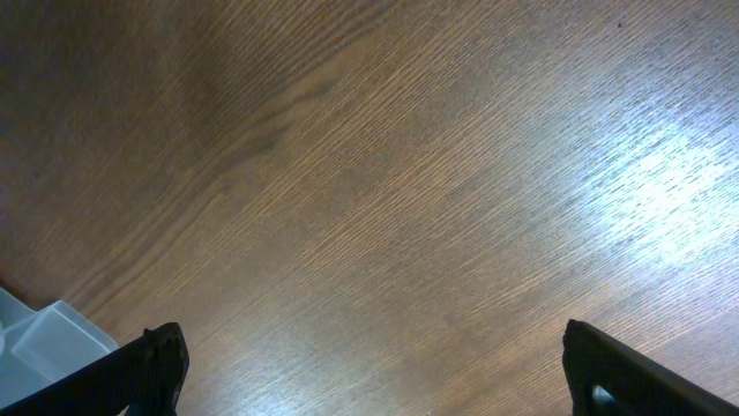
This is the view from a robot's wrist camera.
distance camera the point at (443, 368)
28.5 cm.

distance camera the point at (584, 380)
8.2 cm.

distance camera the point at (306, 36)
21.7 cm.

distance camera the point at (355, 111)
22.8 cm.

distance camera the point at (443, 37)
21.0 cm.

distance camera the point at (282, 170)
24.5 cm.

